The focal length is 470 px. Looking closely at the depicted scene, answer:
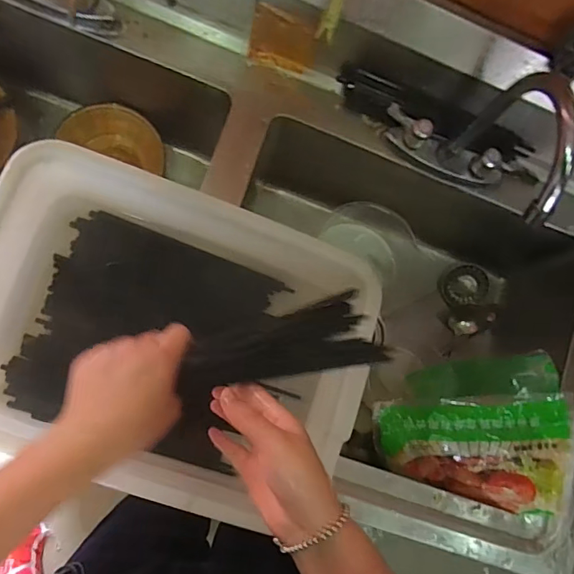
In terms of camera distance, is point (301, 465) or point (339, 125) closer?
point (301, 465)

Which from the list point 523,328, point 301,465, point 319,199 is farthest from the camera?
point 319,199

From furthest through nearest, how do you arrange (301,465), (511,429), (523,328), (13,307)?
(523,328) → (511,429) → (13,307) → (301,465)

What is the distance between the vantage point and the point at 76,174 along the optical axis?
0.519m

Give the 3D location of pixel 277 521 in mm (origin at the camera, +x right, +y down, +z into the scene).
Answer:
(-7, 172, 321)

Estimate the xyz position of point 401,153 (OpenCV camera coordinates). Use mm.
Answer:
(154, -175, 693)

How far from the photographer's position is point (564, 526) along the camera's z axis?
590 millimetres

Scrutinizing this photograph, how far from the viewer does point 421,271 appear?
873mm

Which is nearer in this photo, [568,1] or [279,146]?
[568,1]

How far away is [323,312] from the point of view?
404 millimetres

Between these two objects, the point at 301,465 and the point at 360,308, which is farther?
the point at 360,308

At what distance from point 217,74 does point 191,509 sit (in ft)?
1.861

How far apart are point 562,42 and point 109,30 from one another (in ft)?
1.727

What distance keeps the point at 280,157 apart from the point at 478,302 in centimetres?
41.5

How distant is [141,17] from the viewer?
2.128 feet

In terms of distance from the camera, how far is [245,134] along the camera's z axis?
2.119 feet

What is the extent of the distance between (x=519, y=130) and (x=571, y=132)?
245mm

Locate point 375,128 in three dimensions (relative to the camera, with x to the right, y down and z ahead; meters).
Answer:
(0.115, -0.205, 0.680)

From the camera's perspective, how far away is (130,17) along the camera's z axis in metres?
0.643

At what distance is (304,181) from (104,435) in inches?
23.45

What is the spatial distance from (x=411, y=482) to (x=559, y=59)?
0.512 m

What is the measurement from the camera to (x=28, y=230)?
0.512 meters

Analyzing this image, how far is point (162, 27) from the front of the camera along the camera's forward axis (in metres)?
0.659
